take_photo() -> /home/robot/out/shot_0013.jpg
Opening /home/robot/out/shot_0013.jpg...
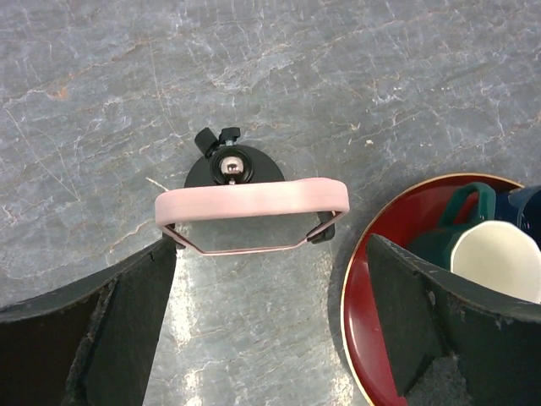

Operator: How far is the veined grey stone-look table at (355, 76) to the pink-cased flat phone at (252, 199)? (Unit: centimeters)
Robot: Approx. 32.3 centimetres.
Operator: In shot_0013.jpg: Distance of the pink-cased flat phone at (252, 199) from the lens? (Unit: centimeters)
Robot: Approx. 12.6 centimetres.
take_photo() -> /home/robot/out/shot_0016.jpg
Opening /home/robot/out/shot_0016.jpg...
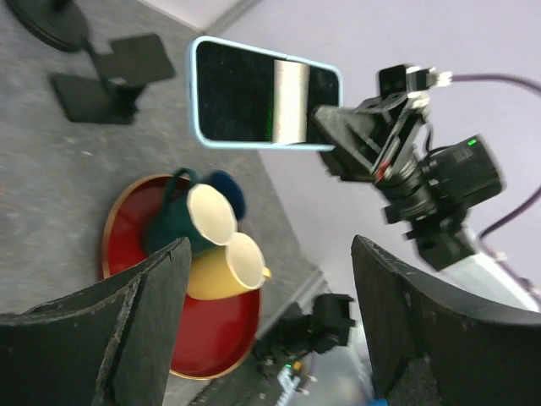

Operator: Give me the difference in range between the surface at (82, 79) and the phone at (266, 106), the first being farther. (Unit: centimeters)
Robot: Approx. 21.0 centimetres.
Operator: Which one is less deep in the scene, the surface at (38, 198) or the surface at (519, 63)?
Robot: The surface at (38, 198).
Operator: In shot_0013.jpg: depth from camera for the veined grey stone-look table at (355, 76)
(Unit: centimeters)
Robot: Approx. 39.3 centimetres.
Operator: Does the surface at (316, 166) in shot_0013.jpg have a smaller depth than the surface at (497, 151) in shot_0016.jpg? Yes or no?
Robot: Yes.
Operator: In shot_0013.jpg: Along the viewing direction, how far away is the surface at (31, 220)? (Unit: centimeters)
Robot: Approx. 34.8 centimetres.
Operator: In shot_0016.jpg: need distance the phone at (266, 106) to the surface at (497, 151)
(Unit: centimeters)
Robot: Approx. 65.9 centimetres.
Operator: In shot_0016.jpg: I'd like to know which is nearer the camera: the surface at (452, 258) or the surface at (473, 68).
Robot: The surface at (452, 258).
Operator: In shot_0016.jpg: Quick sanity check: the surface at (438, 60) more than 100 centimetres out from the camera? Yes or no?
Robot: No.
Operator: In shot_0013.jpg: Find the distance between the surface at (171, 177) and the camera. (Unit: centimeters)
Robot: Approx. 36.4 centimetres.
